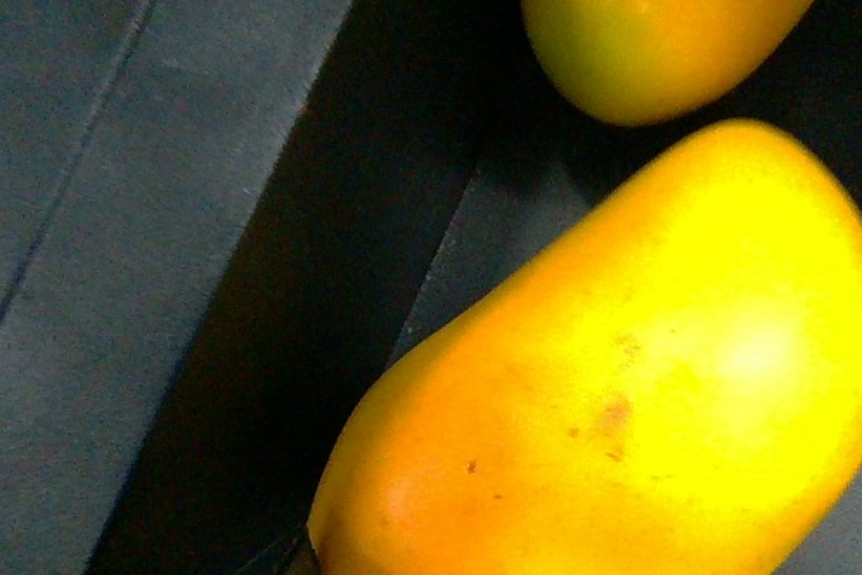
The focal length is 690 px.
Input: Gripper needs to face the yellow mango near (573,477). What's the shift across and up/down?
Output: Shift 0.1 inches left and 0.8 inches up.
